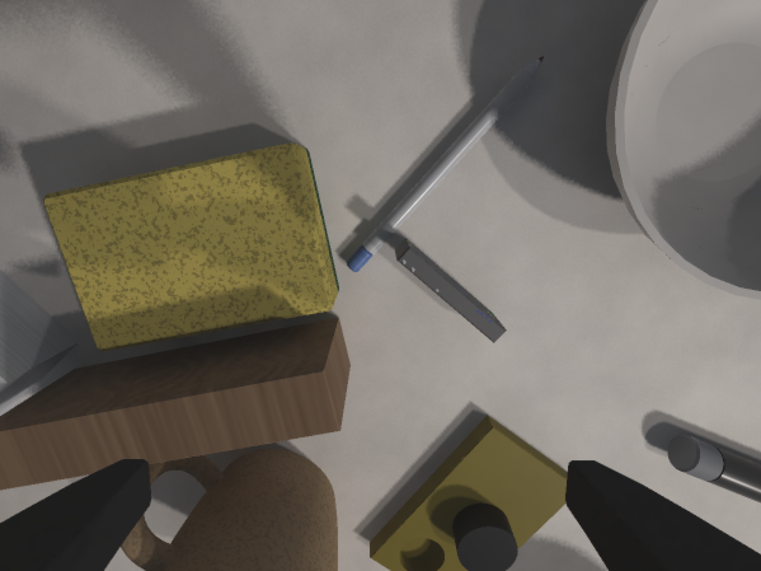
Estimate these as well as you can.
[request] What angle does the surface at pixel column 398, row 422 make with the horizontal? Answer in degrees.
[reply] 0
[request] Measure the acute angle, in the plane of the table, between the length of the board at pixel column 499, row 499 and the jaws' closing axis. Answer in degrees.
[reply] 54
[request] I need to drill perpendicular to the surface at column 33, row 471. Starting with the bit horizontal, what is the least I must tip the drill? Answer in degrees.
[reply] 90
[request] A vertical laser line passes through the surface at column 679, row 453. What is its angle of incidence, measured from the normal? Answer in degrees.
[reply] 90
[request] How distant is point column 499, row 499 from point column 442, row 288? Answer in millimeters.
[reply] 123
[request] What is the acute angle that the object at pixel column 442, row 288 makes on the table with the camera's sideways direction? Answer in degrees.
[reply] 41
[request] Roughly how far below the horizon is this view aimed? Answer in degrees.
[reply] 74
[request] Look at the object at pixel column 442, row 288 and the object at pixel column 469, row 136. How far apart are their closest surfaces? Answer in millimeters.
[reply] 6
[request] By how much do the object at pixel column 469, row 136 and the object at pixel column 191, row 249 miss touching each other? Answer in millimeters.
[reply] 6
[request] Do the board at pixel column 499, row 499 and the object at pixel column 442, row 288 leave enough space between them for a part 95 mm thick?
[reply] no
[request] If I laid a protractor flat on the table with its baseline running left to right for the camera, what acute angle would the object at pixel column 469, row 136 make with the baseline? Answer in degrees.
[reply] 48
